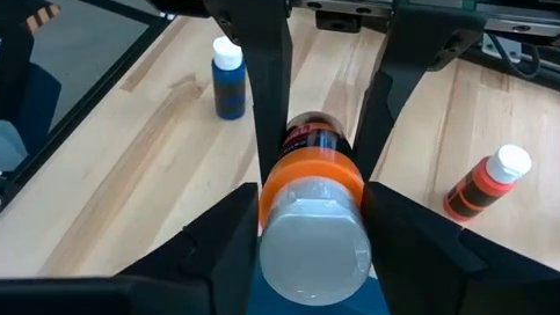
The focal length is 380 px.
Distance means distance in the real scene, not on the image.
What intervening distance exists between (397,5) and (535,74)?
1.452 ft

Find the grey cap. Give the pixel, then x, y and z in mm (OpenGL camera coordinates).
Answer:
(276, 235), at (-1, -18, -89)

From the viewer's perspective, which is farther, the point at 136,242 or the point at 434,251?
the point at 136,242

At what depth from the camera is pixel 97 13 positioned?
1.67 metres

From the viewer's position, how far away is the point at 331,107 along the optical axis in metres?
0.44

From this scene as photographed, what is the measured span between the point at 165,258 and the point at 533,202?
0.44 metres

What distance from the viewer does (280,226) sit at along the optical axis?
0.09 m

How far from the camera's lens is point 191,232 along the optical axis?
7.6 cm

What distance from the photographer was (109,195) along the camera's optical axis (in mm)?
365

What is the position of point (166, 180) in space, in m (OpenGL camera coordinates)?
(-0.113, -0.022, -0.378)

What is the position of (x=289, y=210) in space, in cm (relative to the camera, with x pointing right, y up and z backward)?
(0.2, -1.2, -8.9)

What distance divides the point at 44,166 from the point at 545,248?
50.2 centimetres

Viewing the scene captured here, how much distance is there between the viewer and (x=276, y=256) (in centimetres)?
9.1

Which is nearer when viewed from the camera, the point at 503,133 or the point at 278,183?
the point at 278,183

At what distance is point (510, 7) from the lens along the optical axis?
132 millimetres

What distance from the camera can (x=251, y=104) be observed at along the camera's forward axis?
17.05 inches

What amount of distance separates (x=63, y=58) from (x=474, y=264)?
1.76 meters

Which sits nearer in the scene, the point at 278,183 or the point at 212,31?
the point at 278,183
